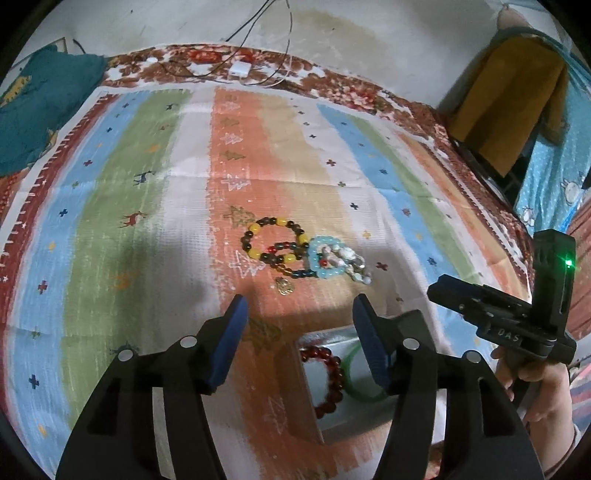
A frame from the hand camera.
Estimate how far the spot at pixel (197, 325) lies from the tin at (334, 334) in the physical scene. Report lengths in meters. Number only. 0.128
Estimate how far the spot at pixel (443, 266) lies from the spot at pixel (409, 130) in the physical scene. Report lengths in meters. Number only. 0.781
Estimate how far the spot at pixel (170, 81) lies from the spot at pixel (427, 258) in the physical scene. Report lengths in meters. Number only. 0.827
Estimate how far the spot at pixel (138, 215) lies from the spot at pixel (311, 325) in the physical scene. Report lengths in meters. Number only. 0.249
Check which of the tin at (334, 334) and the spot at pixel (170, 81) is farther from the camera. spot at pixel (170, 81)
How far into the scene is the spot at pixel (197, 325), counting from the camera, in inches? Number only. 7.6
